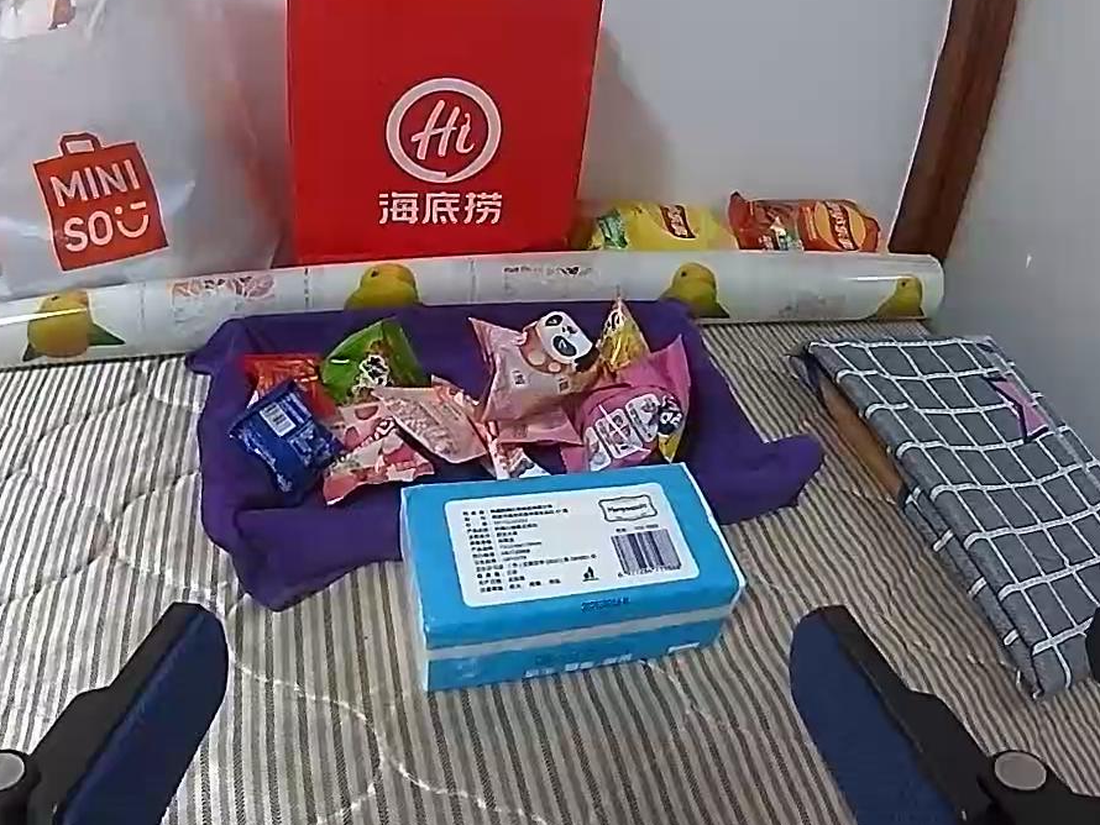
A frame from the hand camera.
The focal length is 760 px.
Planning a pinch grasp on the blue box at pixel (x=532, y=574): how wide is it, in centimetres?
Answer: About 9.9 cm
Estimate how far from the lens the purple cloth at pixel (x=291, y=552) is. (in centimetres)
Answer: About 38.4 cm
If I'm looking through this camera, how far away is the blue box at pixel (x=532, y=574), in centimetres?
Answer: About 34.5 cm
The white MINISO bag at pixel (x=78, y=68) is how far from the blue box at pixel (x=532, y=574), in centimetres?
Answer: About 42.3 cm
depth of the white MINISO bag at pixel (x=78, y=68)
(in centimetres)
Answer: About 40.5 cm
